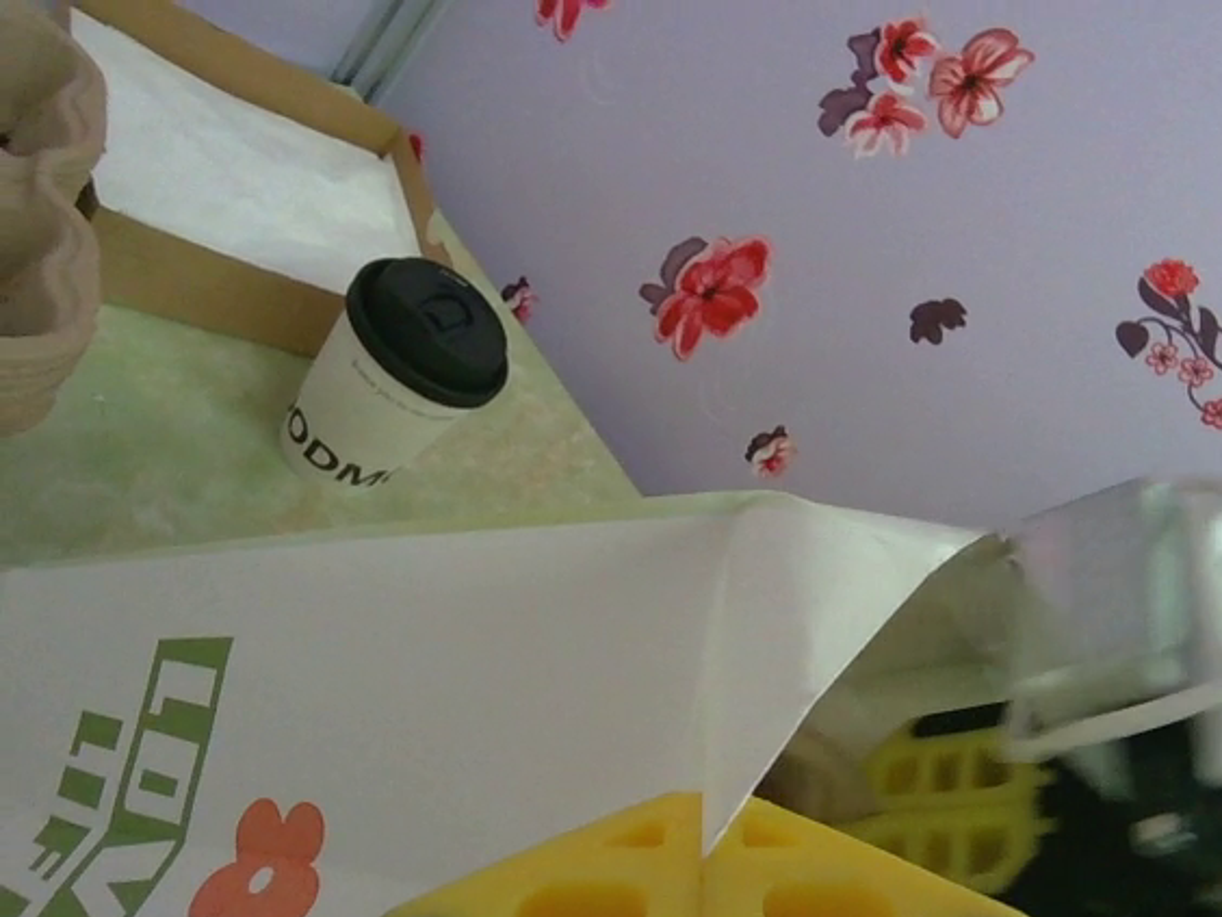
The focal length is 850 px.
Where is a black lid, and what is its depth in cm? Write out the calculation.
Location: (421, 319)
Edges: (366, 266), (495, 394)
Span in the image = sqrt((495 - 366)^2 + (394 - 266)^2) = 182 px
True span: about 8.6 cm
Depth = focal length * true span / span in the image = 850 * 8.6 / 182 = 40.2 cm
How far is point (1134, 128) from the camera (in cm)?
54.7
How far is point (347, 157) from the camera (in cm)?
61.2
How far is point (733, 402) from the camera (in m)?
0.705
